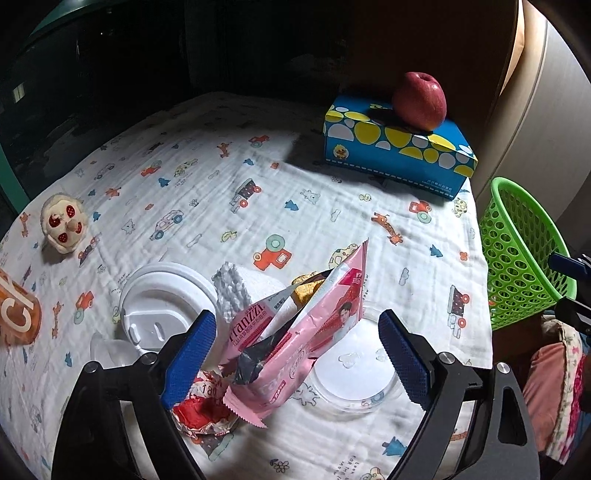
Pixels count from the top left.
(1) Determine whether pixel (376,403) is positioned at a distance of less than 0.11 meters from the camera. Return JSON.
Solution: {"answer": false}
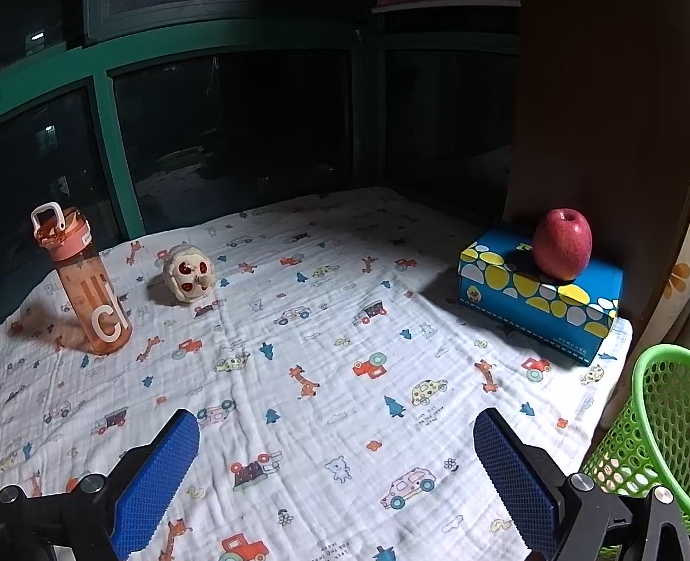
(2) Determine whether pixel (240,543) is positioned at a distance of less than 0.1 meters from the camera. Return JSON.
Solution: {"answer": false}
